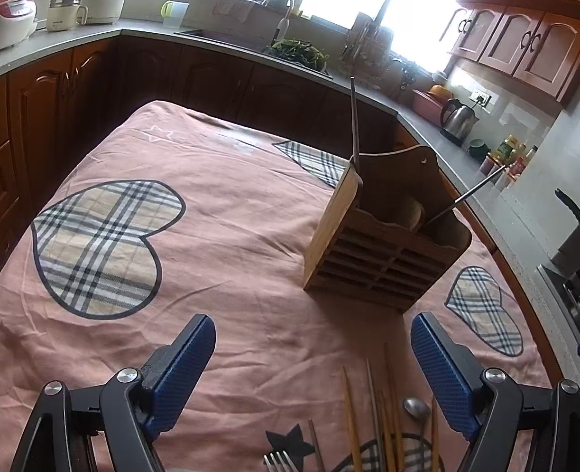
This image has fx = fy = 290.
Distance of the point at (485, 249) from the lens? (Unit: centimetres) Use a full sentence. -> From the viewpoint of this photo, the point at (485, 249) is 57.7cm away.
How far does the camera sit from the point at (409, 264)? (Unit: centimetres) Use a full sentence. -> The point at (409, 264) has a depth from the camera of 29.2cm.
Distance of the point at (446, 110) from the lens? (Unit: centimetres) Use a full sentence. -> The estimated depth of the point at (446, 110) from the camera is 132.8cm.
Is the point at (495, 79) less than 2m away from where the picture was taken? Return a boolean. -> true
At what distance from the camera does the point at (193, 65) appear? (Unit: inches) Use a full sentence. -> The camera sees the point at (193, 65) at a depth of 43.9in.
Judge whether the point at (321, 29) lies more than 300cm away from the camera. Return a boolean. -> false
